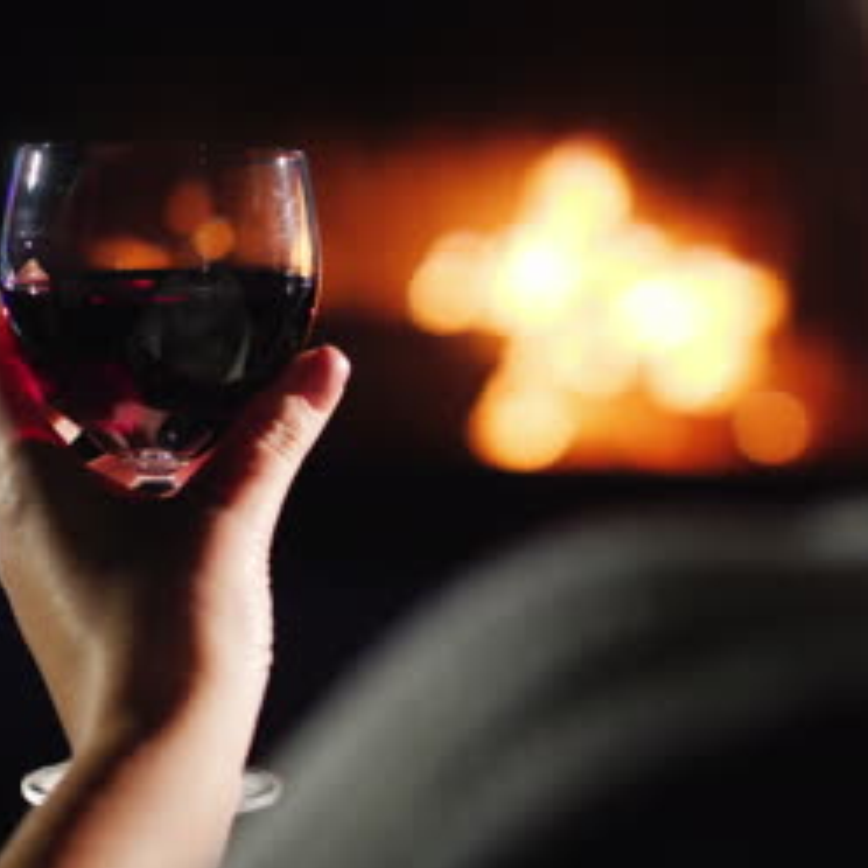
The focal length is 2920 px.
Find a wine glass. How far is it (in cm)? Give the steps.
Pixel: (155, 306)
Edge pixels: (36, 803), (162, 145)
Size in pixels = √((162 - 36)² + (803 - 145)²) = 670 px
Real size ≈ 17.5 cm
Distance from the camera = focal length × real size / size in pixels = 2920 × 17.5 / 670 = 76.3 cm
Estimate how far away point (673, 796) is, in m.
0.451
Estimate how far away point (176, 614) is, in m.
0.678
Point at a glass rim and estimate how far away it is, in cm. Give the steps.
Pixel: (169, 145)
Edge pixels: (15, 145), (302, 148)
Size in pixels = √((302 - 15)² + (148 - 145)²) = 287 px
Real size ≈ 7.4 cm
Distance from the camera = focal length × real size / size in pixels = 2920 × 7.4 / 287 = 75.3 cm
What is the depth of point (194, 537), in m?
0.709
